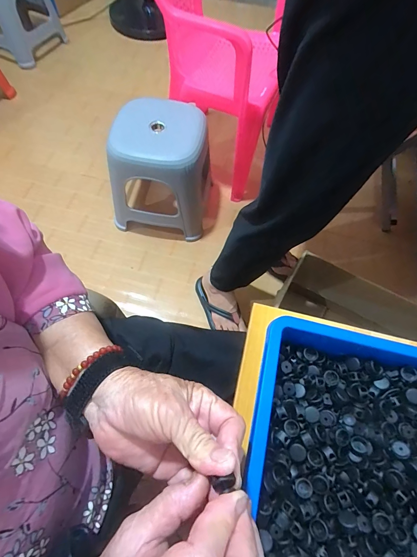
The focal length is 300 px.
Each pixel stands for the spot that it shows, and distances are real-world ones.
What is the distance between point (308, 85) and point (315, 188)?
131 millimetres

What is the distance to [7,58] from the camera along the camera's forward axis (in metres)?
1.519

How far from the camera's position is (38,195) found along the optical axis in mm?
1124

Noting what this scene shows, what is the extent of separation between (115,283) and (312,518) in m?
0.829

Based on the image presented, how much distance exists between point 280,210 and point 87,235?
0.760 meters

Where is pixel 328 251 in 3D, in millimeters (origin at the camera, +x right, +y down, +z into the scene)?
(411, -90, 1056)

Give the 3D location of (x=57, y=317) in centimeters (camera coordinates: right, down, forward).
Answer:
(-14.2, 3.7, 27.9)

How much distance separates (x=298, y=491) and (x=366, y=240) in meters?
1.022

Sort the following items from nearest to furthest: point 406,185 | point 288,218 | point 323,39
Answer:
1. point 323,39
2. point 288,218
3. point 406,185

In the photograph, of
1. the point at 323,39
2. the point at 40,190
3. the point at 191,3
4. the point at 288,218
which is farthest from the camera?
the point at 40,190

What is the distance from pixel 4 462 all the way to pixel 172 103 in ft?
3.123

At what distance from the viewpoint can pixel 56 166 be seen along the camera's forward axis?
1.195 metres

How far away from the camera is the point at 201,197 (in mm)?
1060

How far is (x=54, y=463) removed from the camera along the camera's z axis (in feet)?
0.866

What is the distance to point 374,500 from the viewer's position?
0.921 ft

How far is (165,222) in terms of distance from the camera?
101.7 centimetres

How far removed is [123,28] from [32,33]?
459 millimetres

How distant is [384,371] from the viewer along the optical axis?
0.344 metres

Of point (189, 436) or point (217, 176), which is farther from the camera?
point (217, 176)

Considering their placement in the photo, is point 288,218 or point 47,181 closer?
point 288,218

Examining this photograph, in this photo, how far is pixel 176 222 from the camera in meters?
1.021

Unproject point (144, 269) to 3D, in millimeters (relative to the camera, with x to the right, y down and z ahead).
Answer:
(-214, -28, 1002)

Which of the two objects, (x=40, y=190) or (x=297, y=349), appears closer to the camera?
(x=297, y=349)
